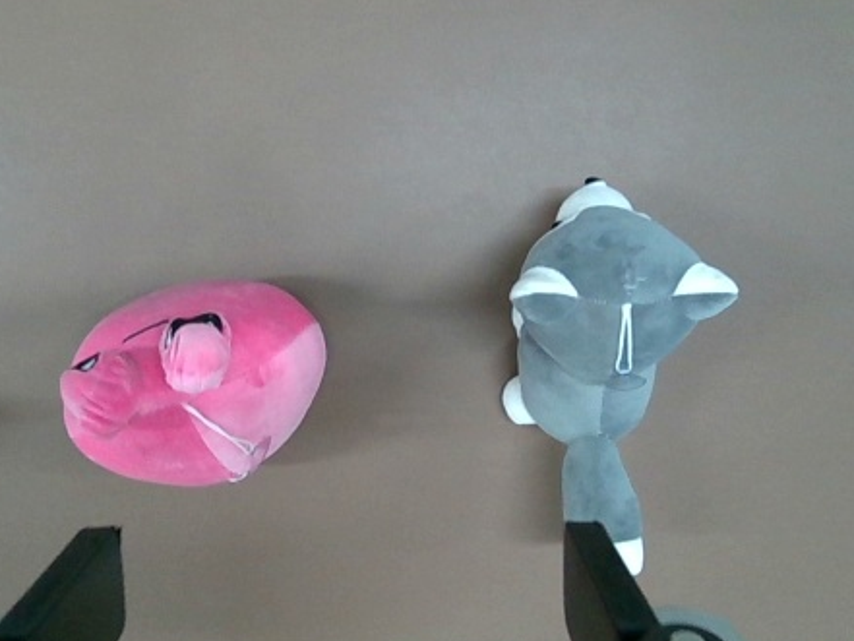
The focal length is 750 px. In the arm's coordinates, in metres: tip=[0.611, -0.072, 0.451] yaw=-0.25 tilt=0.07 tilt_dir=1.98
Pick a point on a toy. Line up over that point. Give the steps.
Toy: pixel (188, 386)
Where the gripper would land: (400, 304)
Gap right in the picture ~ -0.121 m
Gap up in the picture ~ -0.027 m
Picture right, in the arm's axes = (cos(yaw), sin(yaw)) = (cos(-0.25), sin(-0.25)) = (0.969, -0.247)
Picture up, in the arm's axes = (-sin(yaw), cos(yaw)) = (0.247, 0.969)
Move = gap right * picture right + gap up * picture up = -0.121 * (0.969, -0.247) + (-0.027) * (0.247, 0.969) = (-0.124, 0.004) m
Target = tip + move = (0.611, -0.072) + (-0.124, 0.004) = (0.487, -0.068) m
Distance to move = sqrt((-0.124)**2 + 0.004**2) = 0.124 m
Lined up already (within 0.02 m)? 0.124 >= 0.02, so no
